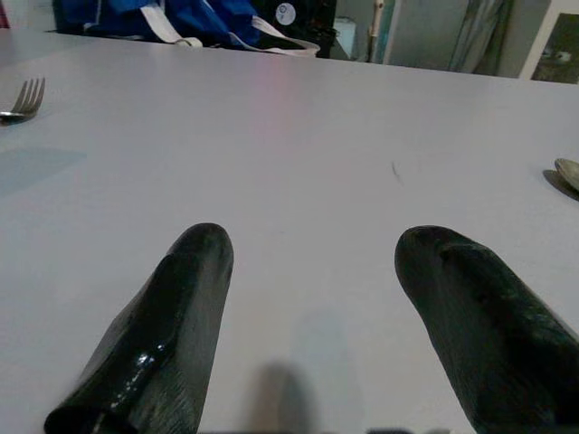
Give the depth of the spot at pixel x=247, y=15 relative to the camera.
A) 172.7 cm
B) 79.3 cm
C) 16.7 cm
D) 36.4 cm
B
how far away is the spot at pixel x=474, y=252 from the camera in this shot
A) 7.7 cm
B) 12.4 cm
A
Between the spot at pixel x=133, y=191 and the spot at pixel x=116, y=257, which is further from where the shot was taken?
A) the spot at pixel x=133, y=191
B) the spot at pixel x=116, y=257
A
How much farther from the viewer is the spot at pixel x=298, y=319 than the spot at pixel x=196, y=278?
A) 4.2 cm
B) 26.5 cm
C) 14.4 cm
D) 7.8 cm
D
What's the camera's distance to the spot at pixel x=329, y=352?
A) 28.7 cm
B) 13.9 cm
B
